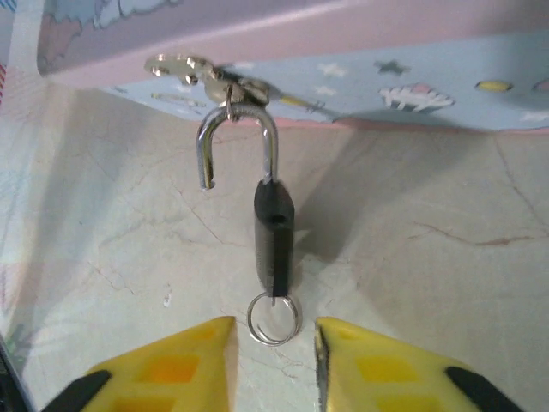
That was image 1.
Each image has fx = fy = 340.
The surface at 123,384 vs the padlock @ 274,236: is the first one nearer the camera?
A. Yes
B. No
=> A. Yes
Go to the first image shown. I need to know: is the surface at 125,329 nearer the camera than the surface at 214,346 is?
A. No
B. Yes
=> A. No
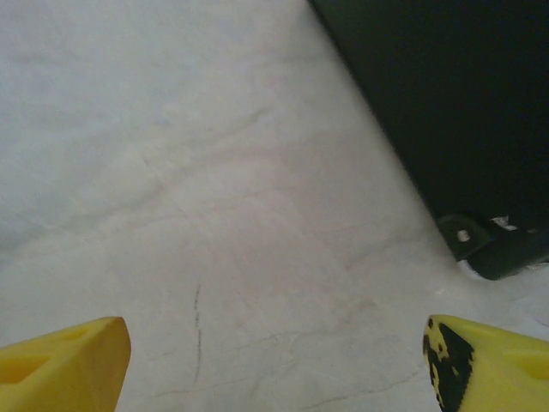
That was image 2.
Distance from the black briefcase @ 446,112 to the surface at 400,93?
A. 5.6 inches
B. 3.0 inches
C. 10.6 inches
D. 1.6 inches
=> D. 1.6 inches
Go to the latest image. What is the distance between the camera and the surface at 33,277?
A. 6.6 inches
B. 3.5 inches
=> A. 6.6 inches
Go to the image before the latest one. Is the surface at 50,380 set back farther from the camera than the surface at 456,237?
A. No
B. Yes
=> B. Yes
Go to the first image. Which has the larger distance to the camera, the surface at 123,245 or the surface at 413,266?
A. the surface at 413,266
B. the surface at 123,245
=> B. the surface at 123,245
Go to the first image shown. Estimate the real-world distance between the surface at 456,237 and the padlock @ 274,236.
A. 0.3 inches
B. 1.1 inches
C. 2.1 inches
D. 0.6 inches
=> C. 2.1 inches
